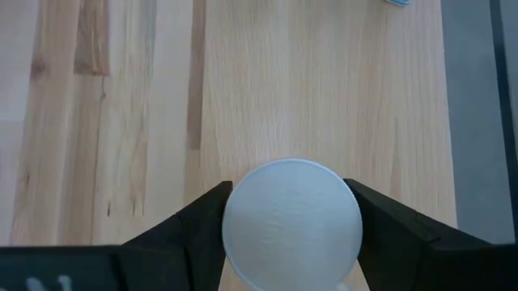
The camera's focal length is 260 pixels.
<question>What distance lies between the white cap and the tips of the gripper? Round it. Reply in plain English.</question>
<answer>Right now, the white cap is 1 inch from the gripper tips.</answer>
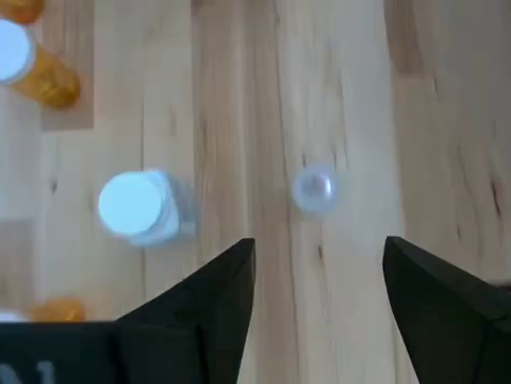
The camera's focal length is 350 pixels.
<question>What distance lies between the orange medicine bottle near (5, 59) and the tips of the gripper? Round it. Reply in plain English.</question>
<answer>Right now, the orange medicine bottle near (5, 59) is 11 inches from the gripper tips.</answer>
